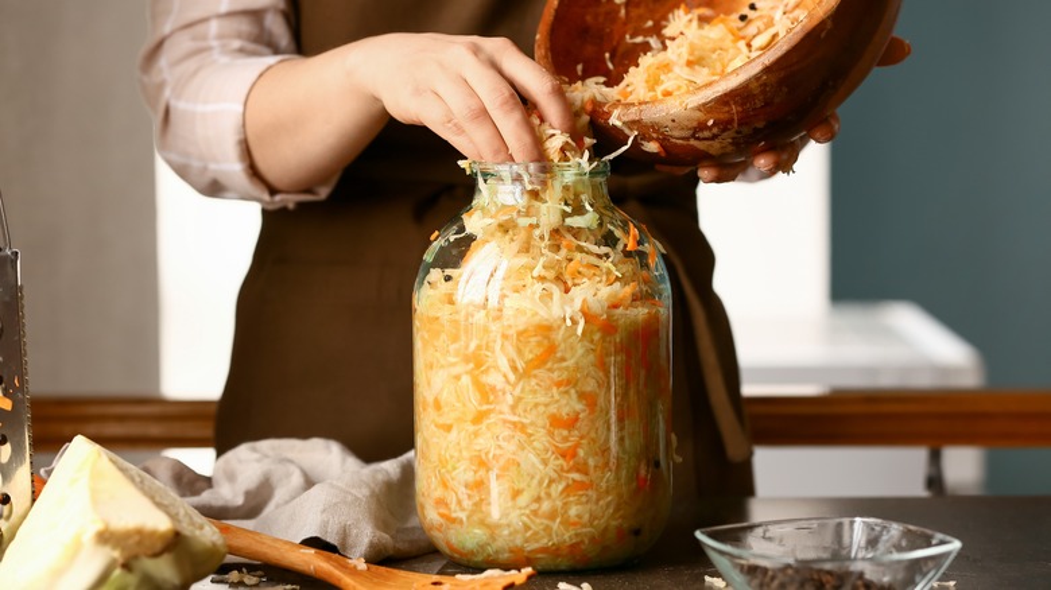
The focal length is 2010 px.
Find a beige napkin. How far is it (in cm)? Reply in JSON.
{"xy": [309, 495], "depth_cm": 129.1}
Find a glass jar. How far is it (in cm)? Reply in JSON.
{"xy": [542, 376], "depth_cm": 119.5}
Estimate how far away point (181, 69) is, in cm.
158.2
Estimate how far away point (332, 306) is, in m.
1.626
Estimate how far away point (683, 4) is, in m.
1.455
